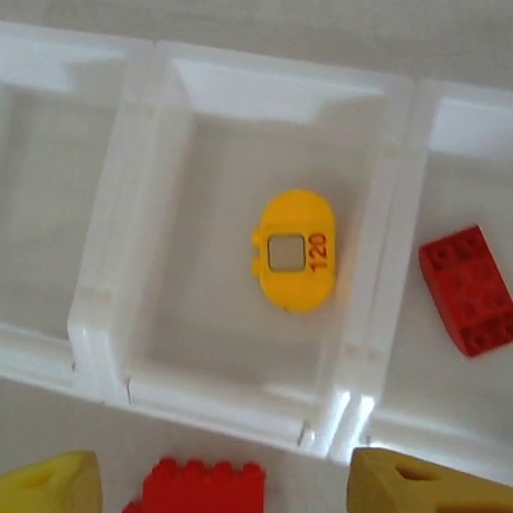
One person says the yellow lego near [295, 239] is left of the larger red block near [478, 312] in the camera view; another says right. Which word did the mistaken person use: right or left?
right
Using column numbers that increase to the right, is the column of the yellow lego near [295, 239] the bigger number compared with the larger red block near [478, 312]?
no
